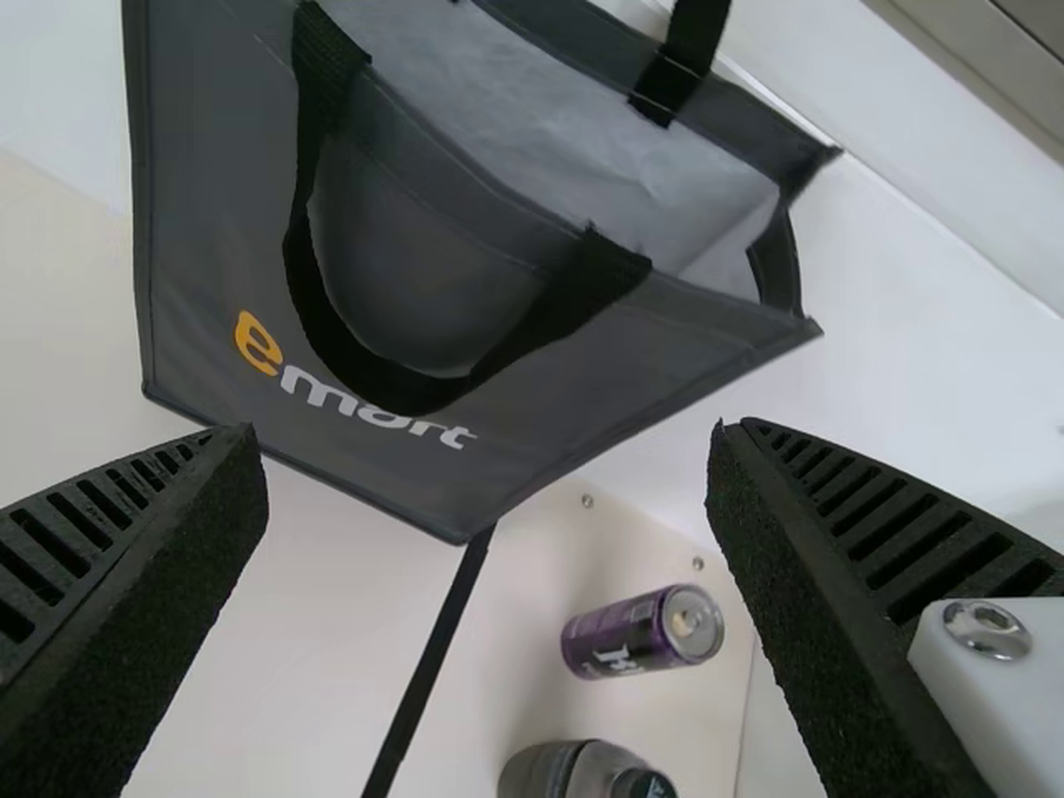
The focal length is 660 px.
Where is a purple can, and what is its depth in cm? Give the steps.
Pixel: (670, 627)
Opposite edges: (636, 598), (648, 670)
Span in the image = sqrt((648 - 636)**2 + (670 - 598)**2) = 73 px
Real span ~ 5.3 cm
Depth = focal length * real span / span in the image = 660 * 5.3 / 73 = 47.9 cm
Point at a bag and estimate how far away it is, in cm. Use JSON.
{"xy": [456, 258], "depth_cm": 24.2}
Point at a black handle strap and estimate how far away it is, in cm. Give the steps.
Pixel: (677, 70)
Opposite edges: (662, 47), (708, 70)
Span in the image = sqrt((708 - 662)**2 + (70 - 47)**2) = 51 px
Real span ~ 2.4 cm
Depth = focal length * real span / span in the image = 660 * 2.4 / 51 = 31.1 cm
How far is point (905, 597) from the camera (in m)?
0.07
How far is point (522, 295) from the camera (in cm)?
24.6
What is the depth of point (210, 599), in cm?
9.4
